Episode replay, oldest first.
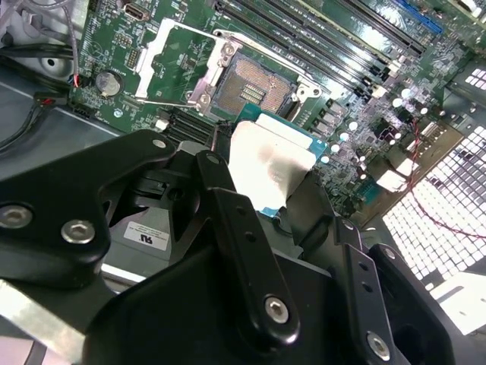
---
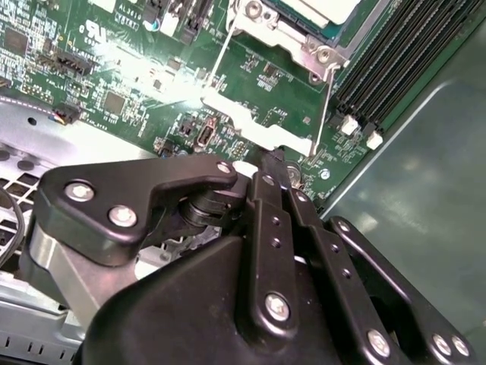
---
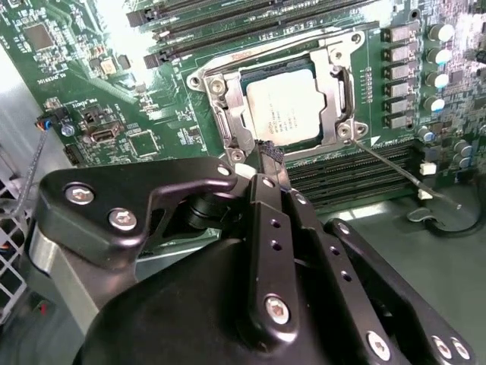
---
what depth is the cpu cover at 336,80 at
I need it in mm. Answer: 170
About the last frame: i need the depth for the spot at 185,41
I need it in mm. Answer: 162
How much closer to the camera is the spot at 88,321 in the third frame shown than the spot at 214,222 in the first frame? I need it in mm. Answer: 22
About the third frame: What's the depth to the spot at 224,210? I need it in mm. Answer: 112
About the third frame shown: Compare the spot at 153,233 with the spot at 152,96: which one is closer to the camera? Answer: spot at 153,233
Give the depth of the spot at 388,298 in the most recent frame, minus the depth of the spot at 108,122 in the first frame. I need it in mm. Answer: -185
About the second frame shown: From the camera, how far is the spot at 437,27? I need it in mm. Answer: 165
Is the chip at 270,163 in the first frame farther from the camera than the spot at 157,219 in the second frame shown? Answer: yep
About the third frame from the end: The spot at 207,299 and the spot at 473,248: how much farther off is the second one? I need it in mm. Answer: 137
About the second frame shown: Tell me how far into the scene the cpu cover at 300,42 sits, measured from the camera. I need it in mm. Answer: 164
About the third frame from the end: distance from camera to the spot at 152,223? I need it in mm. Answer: 221
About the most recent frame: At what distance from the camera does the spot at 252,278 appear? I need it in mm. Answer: 69
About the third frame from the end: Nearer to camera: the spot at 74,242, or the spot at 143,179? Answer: spot at 74,242
